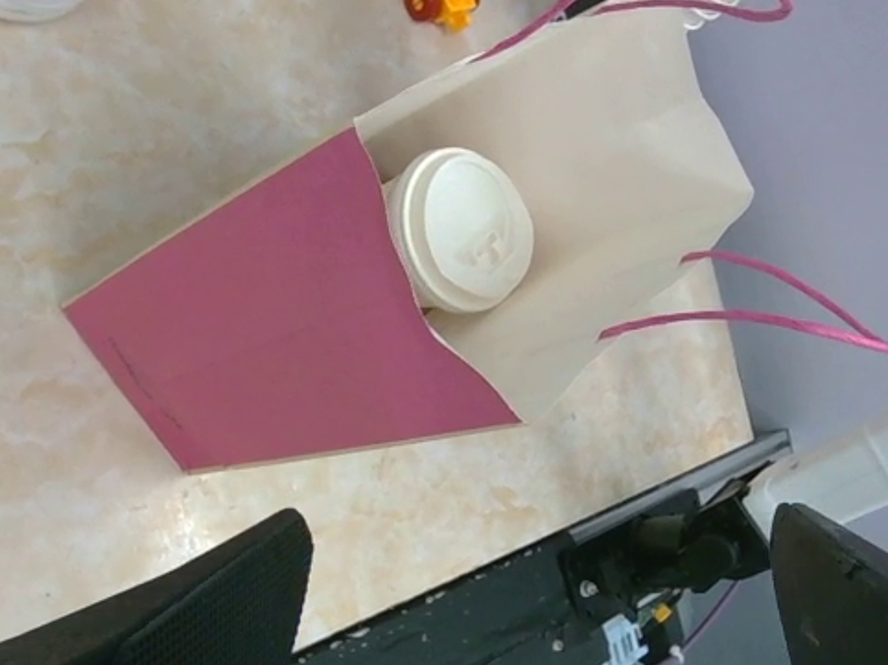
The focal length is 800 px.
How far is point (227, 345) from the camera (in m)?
0.329
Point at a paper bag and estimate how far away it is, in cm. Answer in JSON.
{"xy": [269, 347], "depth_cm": 31.1}
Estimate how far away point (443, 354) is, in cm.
25.0
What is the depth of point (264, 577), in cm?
12.2
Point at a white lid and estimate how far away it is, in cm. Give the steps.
Pixel: (465, 221)
Edge pixels: (426, 156), (498, 301)
Apparent size = √((498 − 426)² + (301 − 156)²) = 162 px
Real size ≈ 8.5 cm
Distance from the camera = focal length × real size ÷ apparent size = 800 × 8.5 ÷ 162 = 42.0 cm
